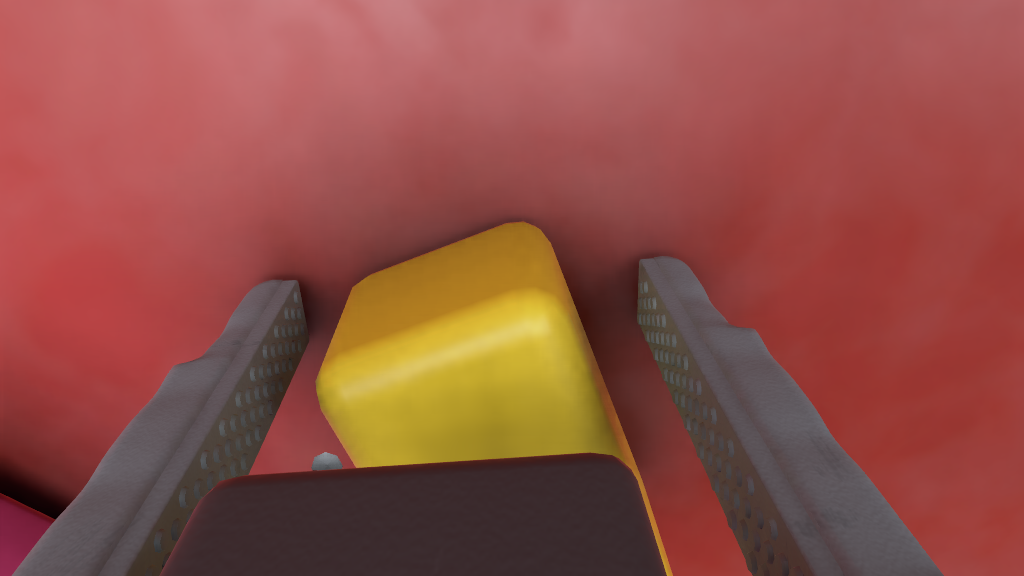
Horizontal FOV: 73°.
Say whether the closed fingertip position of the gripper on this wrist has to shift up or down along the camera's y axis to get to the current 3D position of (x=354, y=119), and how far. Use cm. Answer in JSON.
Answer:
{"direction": "up", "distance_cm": 4.0}

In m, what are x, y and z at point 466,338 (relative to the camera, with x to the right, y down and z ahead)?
(-0.008, 0.009, 0.120)

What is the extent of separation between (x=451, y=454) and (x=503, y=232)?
4.9cm

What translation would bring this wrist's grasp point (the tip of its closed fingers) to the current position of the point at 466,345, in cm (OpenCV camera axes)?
(0.2, 0.7, -4.8)

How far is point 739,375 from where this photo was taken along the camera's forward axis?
4.54 inches

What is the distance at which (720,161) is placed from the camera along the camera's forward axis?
15.9 cm

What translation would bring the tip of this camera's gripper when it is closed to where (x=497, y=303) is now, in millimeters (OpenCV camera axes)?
(7, 0, -47)

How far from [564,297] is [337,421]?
47mm

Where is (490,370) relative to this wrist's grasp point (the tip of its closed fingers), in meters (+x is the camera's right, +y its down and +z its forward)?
(0.006, 0.012, -0.047)

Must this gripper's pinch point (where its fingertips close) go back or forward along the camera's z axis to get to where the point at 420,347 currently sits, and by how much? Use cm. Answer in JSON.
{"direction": "back", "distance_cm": 4.7}

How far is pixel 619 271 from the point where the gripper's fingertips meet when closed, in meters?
0.037

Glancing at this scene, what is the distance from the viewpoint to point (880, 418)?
19.1 centimetres

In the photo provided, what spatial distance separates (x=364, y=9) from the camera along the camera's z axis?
5.58 inches

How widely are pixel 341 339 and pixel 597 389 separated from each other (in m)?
0.050

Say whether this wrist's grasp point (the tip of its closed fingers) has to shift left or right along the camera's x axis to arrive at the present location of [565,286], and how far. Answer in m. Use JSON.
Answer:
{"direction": "right", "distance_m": 0.021}

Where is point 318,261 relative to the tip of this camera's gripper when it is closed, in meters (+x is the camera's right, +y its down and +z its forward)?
(-0.036, -0.009, -0.004)

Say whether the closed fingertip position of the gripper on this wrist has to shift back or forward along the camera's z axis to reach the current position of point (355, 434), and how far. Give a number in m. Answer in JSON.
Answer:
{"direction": "back", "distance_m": 0.042}

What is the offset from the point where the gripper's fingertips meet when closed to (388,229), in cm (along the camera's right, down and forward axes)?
(-1.9, -1.7, -0.7)

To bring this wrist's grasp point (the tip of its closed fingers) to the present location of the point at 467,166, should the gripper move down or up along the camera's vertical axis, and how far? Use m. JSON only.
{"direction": "up", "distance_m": 0.030}

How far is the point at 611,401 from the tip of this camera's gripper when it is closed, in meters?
0.043
